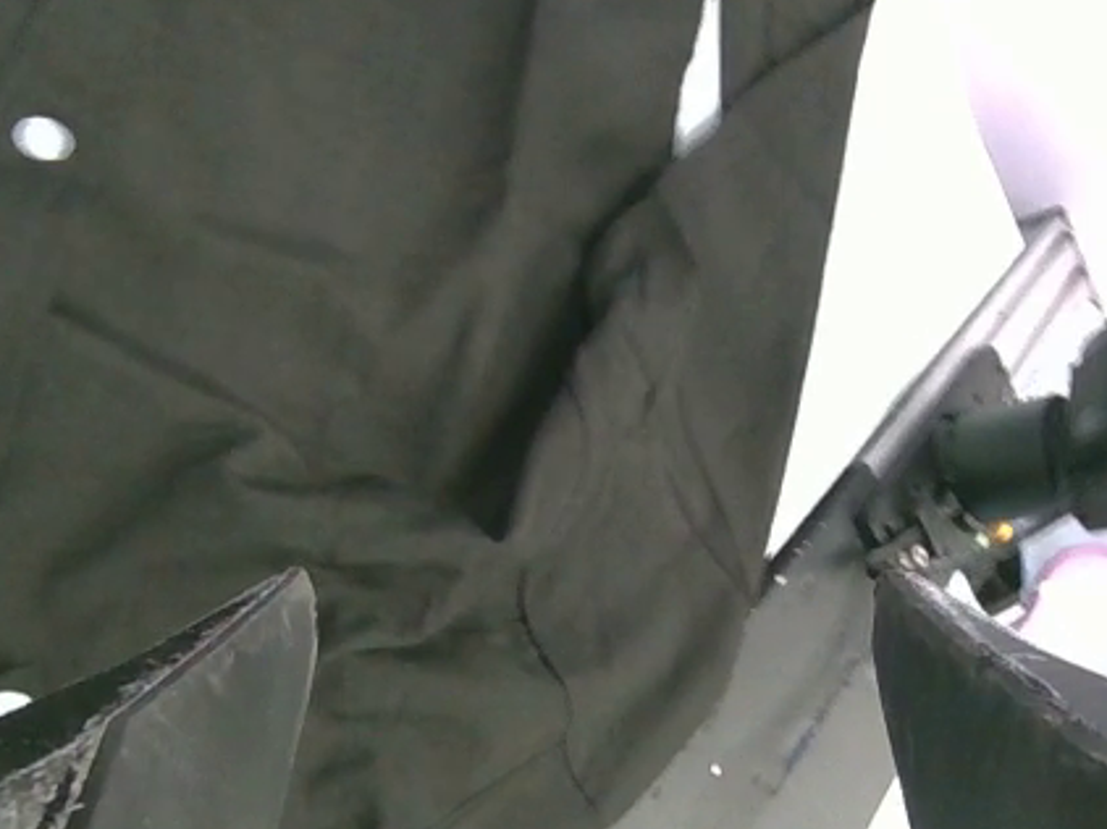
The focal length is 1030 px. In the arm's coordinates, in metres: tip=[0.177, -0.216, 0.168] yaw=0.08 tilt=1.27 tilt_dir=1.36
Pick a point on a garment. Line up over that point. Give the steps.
Garment: at (234, 216)
Where the gripper would land: (181, 669)
Offset right in the image ≈ 0.001 m
Offset up in the image ≈ 0.128 m
Image right, in the arm's axes = (cos(yaw), sin(yaw)) = (cos(0.08), sin(0.08)) = (0.997, 0.080)
Image up, in the arm's axes = (-sin(yaw), cos(yaw)) = (-0.080, 0.997)
Move = offset right * image right + offset up * image up = 0.001 * (0.997, 0.080) + 0.128 * (-0.080, 0.997) = (-0.009, 0.128) m
Target = tip + move = (0.177, -0.216) + (-0.009, 0.128) = (0.168, -0.088) m
Distance to move = sqrt((-0.009)^2 + 0.128^2) = 0.128 m
Lined up before moving (within 0.02 m)? 0.128 >= 0.02, so no
